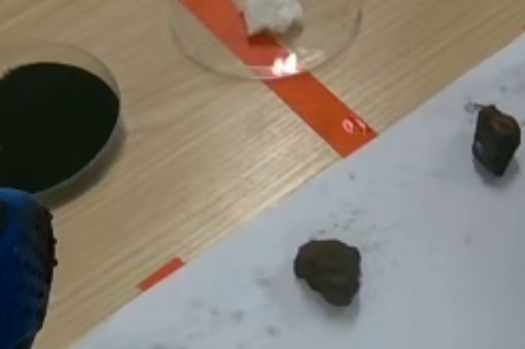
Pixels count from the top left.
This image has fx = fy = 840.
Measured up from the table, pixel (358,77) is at 0 mm.
